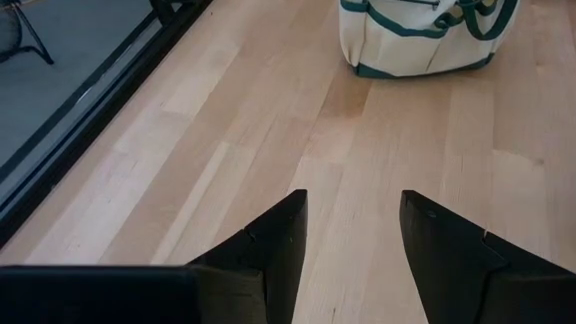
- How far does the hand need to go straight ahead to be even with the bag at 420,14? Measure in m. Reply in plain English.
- The fingertips would come level with the bag at 420,14 after a forward move of 0.240m.
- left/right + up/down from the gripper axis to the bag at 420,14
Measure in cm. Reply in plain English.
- To center the bag at 420,14 on the tool axis, the gripper moves 8.3cm right and 7.0cm up.
